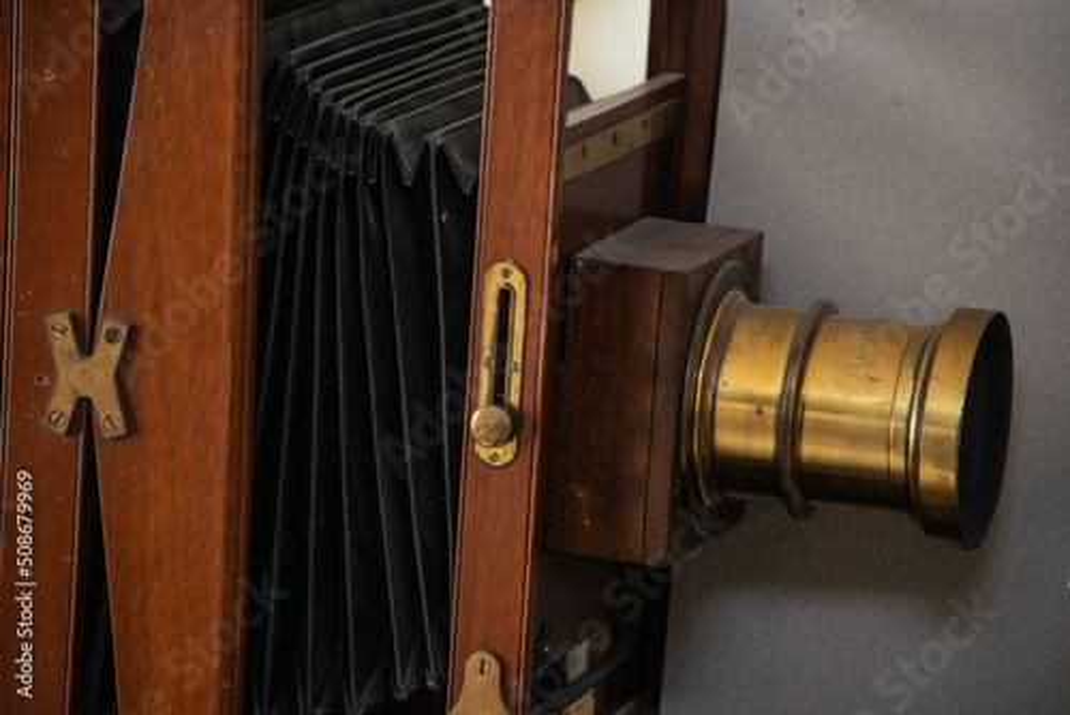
**What depth does the camera see the spot at pixel [655, 465] at (m)?**
0.901 metres

**Please give distance of the spot at pixel [655, 465] from the brass latch plate at [501, 364]. (Unit: m)**
0.078 metres

**Depth to the brass latch plate at [501, 364], please. (Unit: m)**
0.874 metres

**From the camera, how far is the spot at pixel [63, 131] (m)?**
0.916 metres

